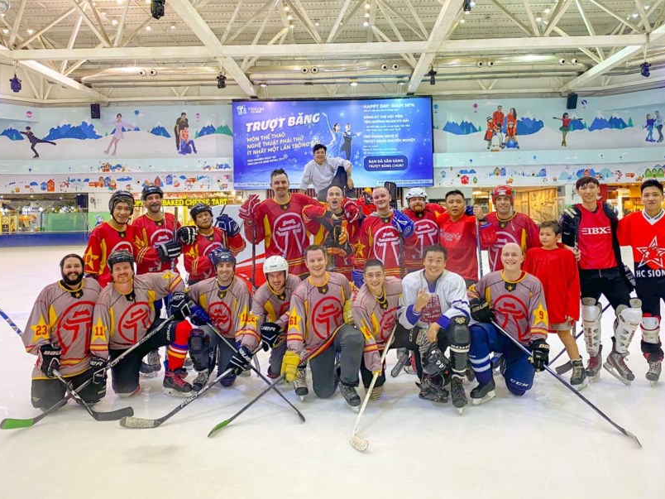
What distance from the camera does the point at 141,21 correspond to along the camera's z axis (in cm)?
1133

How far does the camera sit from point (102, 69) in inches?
502

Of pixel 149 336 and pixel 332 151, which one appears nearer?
pixel 149 336

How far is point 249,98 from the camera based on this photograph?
1414 centimetres

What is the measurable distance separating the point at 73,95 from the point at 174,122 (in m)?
3.34

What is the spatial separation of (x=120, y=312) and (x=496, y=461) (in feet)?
7.50

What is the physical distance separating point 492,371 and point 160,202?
273 cm

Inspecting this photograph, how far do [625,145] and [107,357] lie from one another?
15.7 m

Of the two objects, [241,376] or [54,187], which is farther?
[54,187]

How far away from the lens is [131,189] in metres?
14.9

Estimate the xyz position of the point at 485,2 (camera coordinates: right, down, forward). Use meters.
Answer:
(3.54, -5.69, 10.49)

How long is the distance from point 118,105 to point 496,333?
49.7 feet

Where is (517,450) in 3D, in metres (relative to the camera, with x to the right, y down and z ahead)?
(0.85, 0.93, 2.10)

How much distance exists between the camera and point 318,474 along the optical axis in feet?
6.29

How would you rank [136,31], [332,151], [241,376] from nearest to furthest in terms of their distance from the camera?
[241,376]
[136,31]
[332,151]

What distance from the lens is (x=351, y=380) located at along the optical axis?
8.92ft

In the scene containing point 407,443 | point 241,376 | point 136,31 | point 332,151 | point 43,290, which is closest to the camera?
point 407,443

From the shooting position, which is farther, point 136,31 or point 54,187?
point 54,187

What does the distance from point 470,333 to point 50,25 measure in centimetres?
1028

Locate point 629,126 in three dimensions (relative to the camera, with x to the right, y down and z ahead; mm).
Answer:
(9098, -3783, 13921)

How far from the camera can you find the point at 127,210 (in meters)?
3.33

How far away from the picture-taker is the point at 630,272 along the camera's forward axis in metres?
3.06

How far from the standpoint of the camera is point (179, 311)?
285cm
